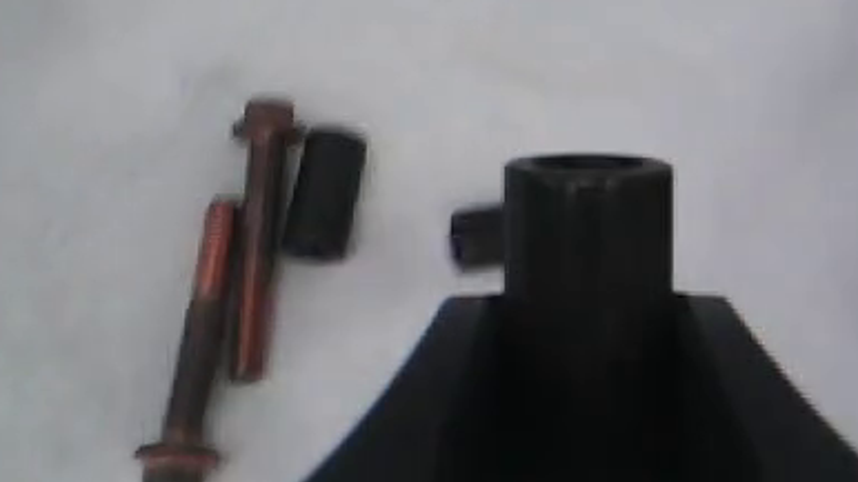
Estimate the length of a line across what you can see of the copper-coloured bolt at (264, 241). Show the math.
Actual size ≈ 7.7 cm
Opposite edges: (262, 379), (267, 99)
Size in pixels = √((267 - 262)² + (379 - 99)²) = 280 px
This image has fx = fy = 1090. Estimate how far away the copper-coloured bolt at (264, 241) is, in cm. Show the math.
Depth = focal length × actual size / size in pixels = 1090 × 7.7 / 280 = 30.0 cm
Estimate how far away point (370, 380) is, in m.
0.304
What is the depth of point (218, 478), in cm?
28.4
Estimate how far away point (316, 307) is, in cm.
30.8
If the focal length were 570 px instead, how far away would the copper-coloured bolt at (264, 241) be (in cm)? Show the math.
Depth = focal length × actual size / size in pixels = 570 × 7.7 / 280 = 15.7 cm
